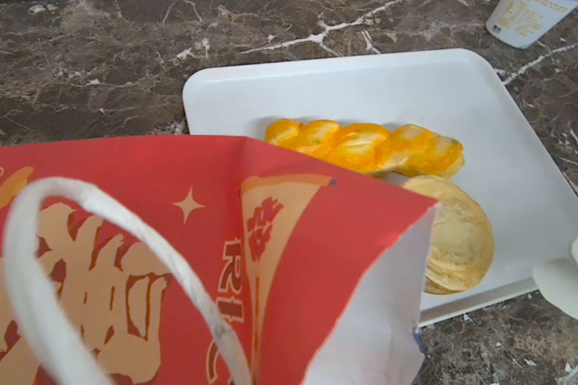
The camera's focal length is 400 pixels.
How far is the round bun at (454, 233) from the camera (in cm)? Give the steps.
Real size ≈ 8.6 cm
Edges: (439, 178), (469, 288)
Apparent size = sqrt((469 - 439)^2 + (288 - 178)^2) = 114 px
Depth = focal length * real size / apparent size = 400 * 8.6 / 114 = 30.2 cm
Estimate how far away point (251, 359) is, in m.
0.090
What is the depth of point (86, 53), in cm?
39.8
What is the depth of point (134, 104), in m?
0.380
